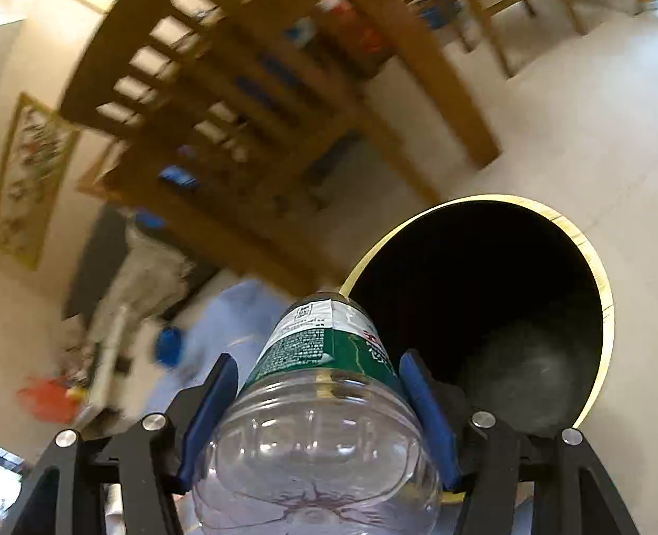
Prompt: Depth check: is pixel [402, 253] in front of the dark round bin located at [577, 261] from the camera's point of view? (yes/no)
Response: No

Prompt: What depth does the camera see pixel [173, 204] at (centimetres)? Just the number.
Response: 77.3

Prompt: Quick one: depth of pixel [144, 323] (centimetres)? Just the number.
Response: 153.4

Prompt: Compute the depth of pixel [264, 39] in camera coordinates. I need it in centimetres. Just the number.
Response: 50.3

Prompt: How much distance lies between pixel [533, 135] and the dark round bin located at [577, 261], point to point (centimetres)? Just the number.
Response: 77.4

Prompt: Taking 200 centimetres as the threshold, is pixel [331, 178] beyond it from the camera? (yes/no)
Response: No

